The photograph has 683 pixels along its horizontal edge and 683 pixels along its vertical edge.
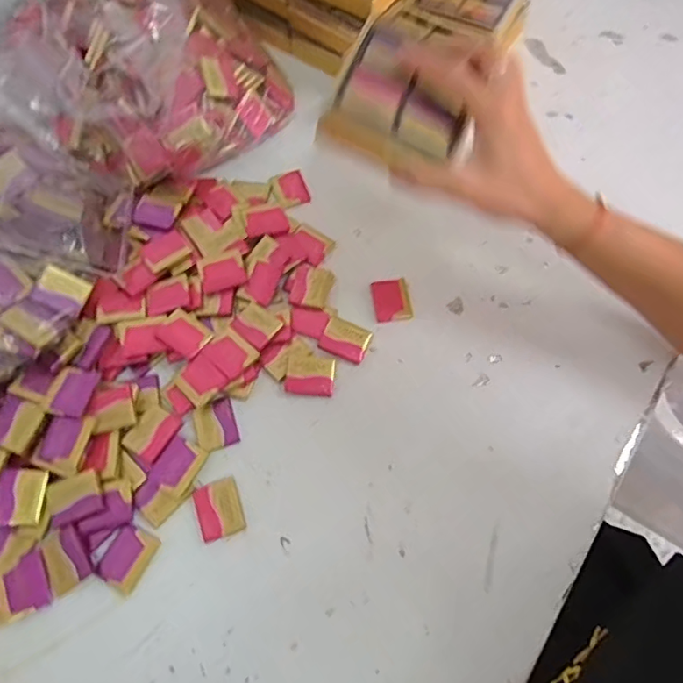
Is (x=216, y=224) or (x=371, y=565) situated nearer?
(x=371, y=565)

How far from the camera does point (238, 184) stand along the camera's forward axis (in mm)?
530

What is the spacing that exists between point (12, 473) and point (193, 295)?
19.2cm

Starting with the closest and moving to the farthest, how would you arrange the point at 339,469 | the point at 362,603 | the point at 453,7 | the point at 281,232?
the point at 362,603 < the point at 339,469 < the point at 281,232 < the point at 453,7

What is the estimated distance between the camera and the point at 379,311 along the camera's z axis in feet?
1.513

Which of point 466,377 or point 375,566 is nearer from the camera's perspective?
point 375,566

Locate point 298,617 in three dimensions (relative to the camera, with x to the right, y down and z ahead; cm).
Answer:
(-3.0, 19.1, 36.7)

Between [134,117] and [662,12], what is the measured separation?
0.621 metres

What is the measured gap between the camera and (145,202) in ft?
1.642

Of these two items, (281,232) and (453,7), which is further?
(453,7)

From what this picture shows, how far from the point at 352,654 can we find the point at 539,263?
353mm

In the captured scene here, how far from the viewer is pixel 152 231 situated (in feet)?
1.616

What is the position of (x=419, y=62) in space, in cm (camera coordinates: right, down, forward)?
(5.5, -19.8, 37.4)

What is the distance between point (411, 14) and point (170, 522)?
54.1 cm

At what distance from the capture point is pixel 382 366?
0.444 meters

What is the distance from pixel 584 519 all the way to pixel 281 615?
0.230 metres

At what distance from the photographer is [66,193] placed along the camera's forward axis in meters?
0.474

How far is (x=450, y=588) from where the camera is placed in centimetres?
37.4

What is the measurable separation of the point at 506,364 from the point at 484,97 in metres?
0.208

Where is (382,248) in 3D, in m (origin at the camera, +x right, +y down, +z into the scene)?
(0.039, -0.087, 0.493)

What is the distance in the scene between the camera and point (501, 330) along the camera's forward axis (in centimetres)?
45.7

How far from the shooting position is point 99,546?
38.7cm

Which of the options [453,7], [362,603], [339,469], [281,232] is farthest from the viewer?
[453,7]
